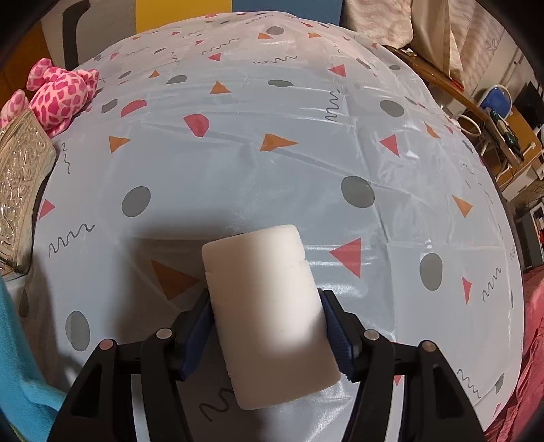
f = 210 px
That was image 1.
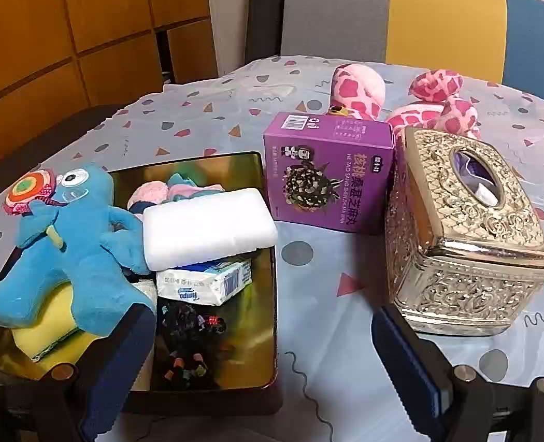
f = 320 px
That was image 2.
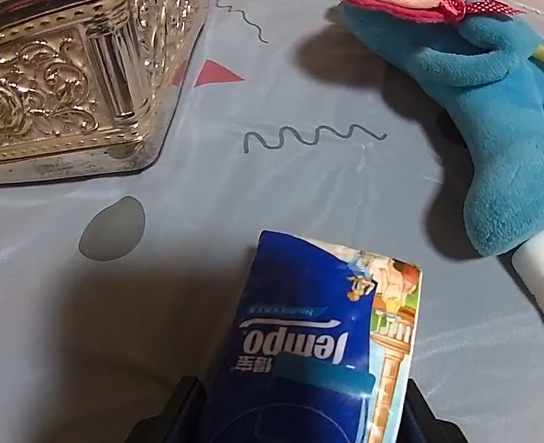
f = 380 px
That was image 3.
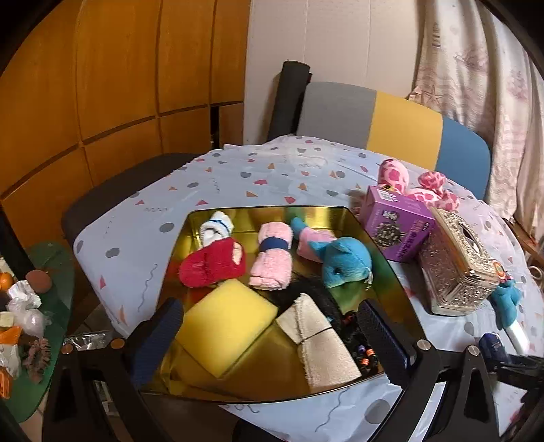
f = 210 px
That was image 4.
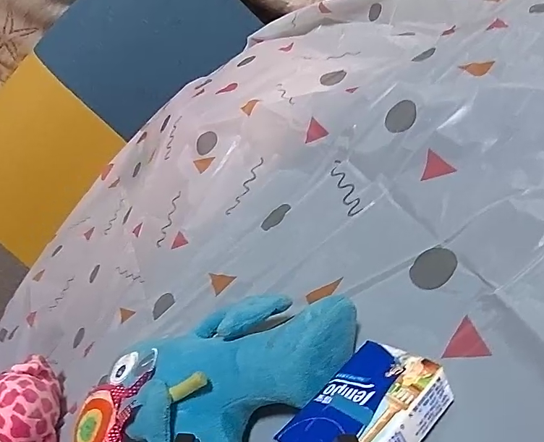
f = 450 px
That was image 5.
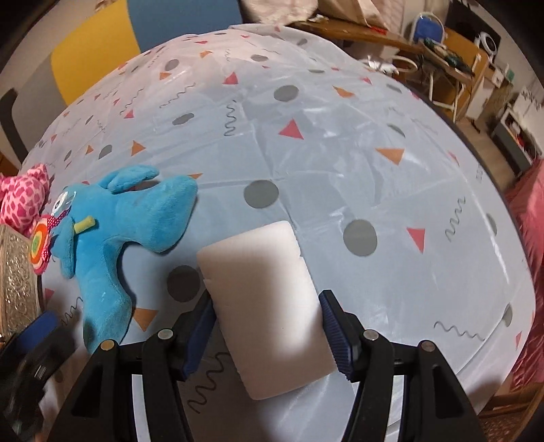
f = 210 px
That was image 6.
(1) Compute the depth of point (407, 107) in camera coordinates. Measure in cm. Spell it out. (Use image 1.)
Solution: Nineteen centimetres.
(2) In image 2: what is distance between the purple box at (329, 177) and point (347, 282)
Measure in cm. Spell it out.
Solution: Ten centimetres.
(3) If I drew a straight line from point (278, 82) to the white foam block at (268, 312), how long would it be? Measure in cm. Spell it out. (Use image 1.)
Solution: Twenty-five centimetres.
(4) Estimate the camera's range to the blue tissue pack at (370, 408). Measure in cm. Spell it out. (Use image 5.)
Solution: Seventeen centimetres.
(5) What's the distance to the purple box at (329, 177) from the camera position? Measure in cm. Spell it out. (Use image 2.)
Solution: Twenty-nine centimetres.
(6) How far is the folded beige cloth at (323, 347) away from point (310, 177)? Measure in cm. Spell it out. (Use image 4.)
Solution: Forty-six centimetres.
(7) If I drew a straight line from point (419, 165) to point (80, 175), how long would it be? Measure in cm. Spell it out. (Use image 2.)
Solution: Thirty centimetres.
